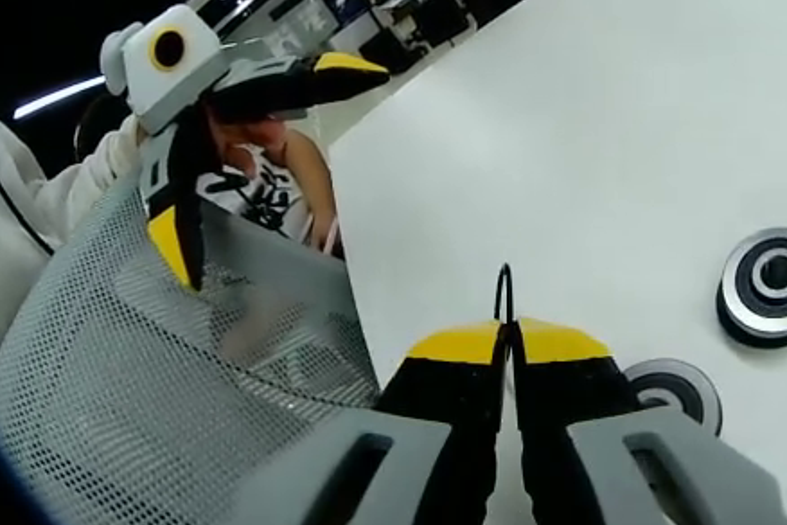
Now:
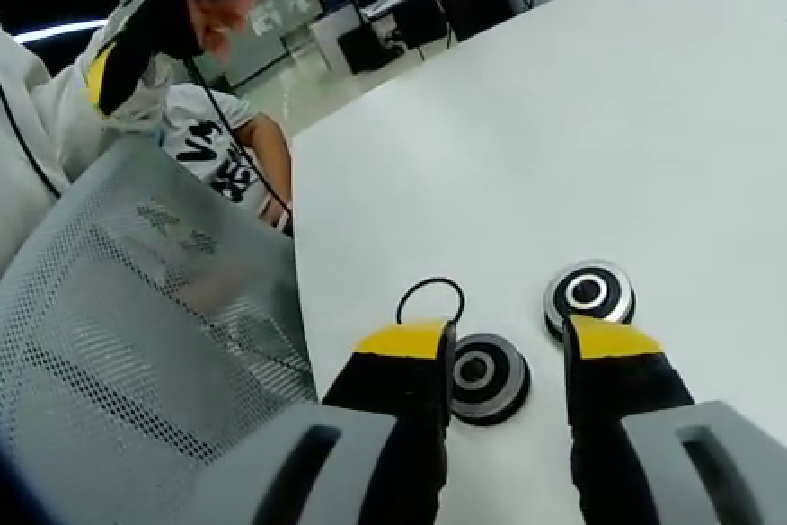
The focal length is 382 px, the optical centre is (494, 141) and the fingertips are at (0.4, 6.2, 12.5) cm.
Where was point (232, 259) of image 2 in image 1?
[274, 297]
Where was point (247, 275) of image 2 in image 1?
[292, 313]
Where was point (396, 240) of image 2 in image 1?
[451, 239]
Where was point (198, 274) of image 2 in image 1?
[233, 320]
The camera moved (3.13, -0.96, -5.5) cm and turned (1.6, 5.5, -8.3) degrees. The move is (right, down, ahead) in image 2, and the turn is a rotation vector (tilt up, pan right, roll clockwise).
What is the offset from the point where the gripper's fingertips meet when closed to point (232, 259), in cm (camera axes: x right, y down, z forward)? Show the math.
Match in image 1: (274, 297)
Lens distortion: too large to triangulate
Depth by eye ≈ 24.3 cm
Right of the camera ≈ -21.1 cm
Down from the camera ≈ 9.5 cm
Offset = (right, down, depth) − fingertips = (-21.1, 9.5, 24.3) − (0.4, 6.2, 12.5) = (-21.5, 3.3, 11.8) cm
Between the fingers? no
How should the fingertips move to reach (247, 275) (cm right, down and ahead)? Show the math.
Match in image 1: (292, 313)
Lens distortion: too large to triangulate
Depth by eye ≈ 24.2 cm
Right of the camera ≈ -19.6 cm
Down from the camera ≈ 10.6 cm
Offset = (right, down, depth) − fingertips = (-19.6, 10.6, 24.2) − (0.4, 6.2, 12.5) = (-20.0, 4.4, 11.7) cm
Between the fingers? no
